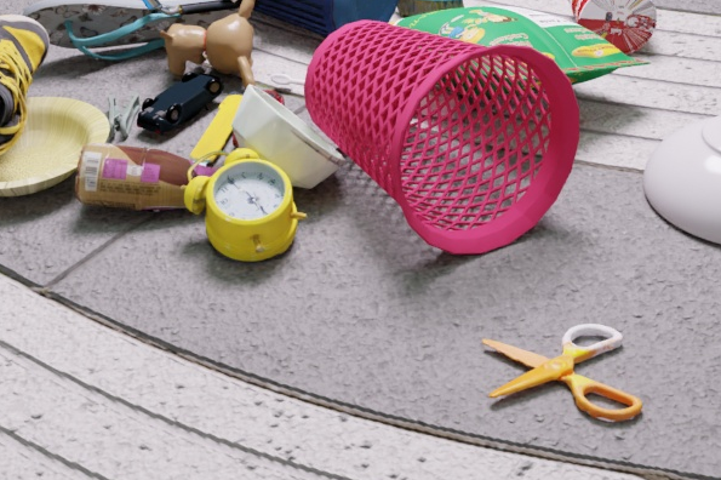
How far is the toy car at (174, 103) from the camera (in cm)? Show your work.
Opposite edges: (139, 128), (219, 78)
Physical span ≈ 10.1 cm
Span in the image = √((219 - 139)² + (128 - 78)²) = 94 px
Focal length ≈ 1110 px
Depth = focal length × physical span / span in the image = 1110 × 10.1 / 94 = 119.3 cm
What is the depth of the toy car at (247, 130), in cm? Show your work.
Opposite edges: (276, 88), (232, 143)
Physical span ≈ 7.2 cm
Span in the image = √((276 - 232)² + (143 - 88)²) = 70 px
Depth = focal length × physical span / span in the image = 1110 × 7.2 / 70 = 114.2 cm
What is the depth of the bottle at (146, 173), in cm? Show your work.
Opposite edges: (80, 158), (213, 173)
Physical span ≈ 12.5 cm
Span in the image = √((213 - 80)² + (173 - 158)²) = 134 px
Depth = focal length × physical span / span in the image = 1110 × 12.5 / 134 = 103.5 cm
